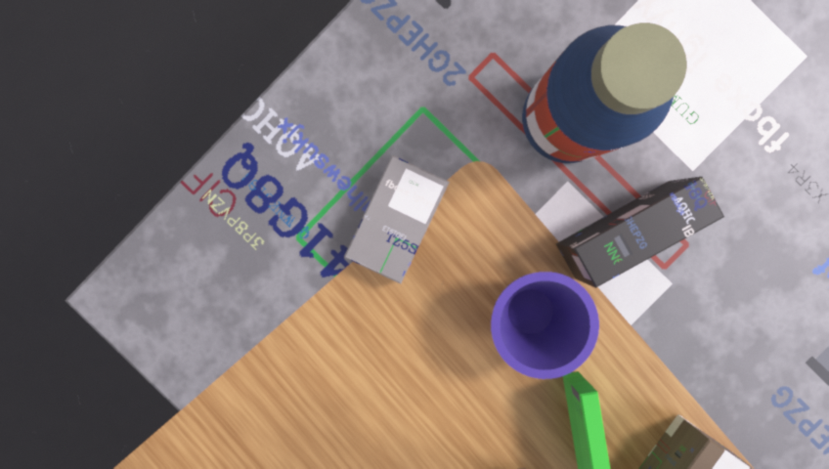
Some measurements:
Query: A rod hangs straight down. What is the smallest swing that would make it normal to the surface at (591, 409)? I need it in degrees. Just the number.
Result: 0
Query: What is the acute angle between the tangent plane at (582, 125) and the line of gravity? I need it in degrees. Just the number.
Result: 27
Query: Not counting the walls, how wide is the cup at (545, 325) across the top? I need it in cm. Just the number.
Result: 4.2
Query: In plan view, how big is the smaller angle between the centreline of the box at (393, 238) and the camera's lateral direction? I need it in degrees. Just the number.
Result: 65
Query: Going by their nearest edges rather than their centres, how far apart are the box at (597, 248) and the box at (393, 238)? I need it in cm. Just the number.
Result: 6.6
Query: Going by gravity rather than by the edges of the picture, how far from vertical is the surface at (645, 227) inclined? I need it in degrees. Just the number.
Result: 90
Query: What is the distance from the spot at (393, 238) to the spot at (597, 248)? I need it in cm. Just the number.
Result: 10.1
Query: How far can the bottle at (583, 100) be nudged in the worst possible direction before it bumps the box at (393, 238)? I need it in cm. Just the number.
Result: 4.9
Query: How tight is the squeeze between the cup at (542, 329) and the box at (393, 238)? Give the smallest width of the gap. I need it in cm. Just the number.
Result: 4.8
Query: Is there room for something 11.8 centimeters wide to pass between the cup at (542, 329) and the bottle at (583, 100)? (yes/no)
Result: No
